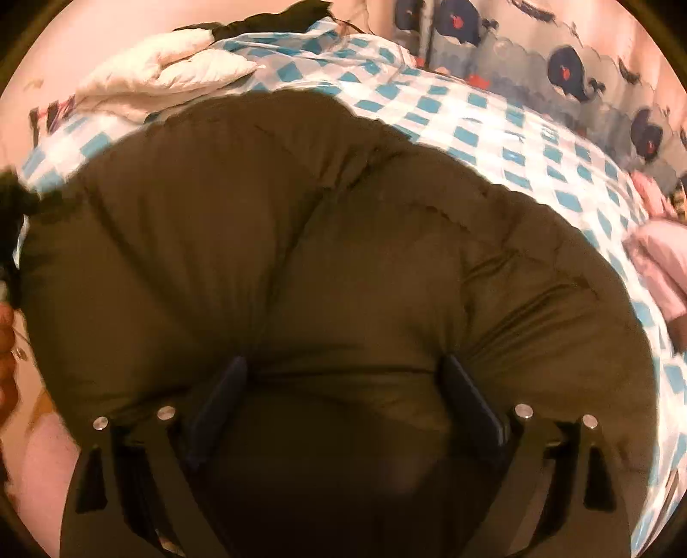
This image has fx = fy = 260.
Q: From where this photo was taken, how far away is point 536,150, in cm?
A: 45.5 centimeters from the camera.
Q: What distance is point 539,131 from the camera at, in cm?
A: The depth is 48.5 centimeters.
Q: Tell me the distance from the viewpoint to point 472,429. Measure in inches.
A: 3.0 inches.
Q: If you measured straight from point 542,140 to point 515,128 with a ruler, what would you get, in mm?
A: Estimated: 84 millimeters.
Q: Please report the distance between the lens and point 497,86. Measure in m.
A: About 0.663 meters.
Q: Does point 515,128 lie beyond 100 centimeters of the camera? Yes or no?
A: No.
